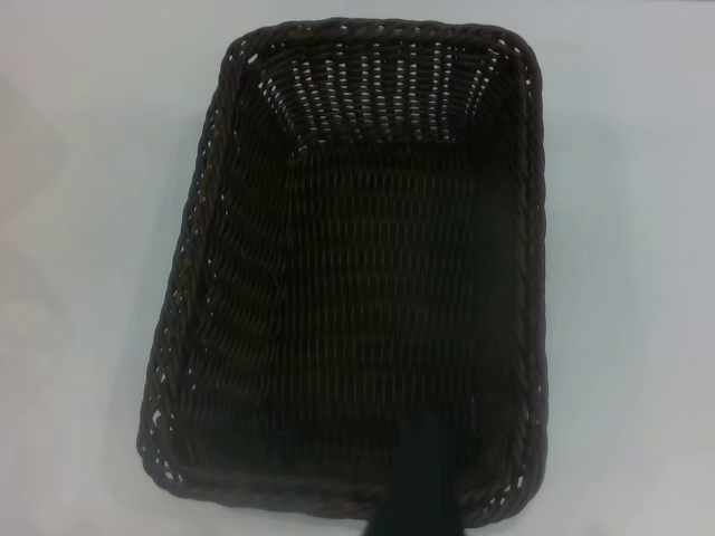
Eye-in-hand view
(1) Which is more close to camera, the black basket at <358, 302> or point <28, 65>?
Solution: the black basket at <358, 302>
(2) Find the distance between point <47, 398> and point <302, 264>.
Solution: 189 mm
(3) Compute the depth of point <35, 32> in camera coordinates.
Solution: 595 mm
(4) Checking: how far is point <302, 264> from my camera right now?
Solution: 460 mm
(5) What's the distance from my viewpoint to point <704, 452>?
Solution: 409 mm
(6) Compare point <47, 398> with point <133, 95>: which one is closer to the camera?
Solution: point <47, 398>
